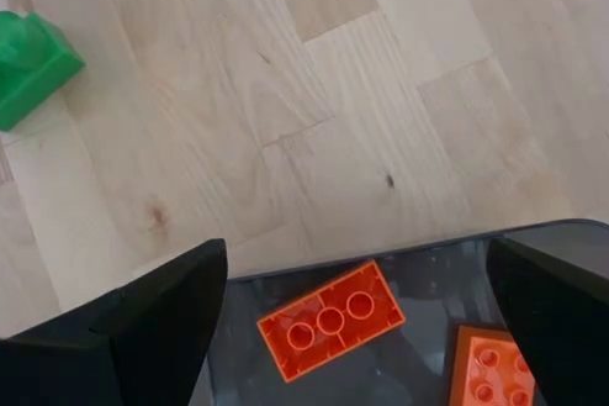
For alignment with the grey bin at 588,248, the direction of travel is right.
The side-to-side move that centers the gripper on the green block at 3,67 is 17.4 centimeters to the left.
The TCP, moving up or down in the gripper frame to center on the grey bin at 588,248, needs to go 4.6 centimeters down.
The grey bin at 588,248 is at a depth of 20.3 centimeters.
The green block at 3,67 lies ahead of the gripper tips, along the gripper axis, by 11.8 centimeters.
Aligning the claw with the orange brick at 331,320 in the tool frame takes 0.4 centimeters to the left and 6.8 centimeters down.
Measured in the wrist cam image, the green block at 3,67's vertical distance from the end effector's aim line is 4.2 centimeters up.
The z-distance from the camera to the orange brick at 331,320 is 18.7 centimeters.
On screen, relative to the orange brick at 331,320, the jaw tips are higher.
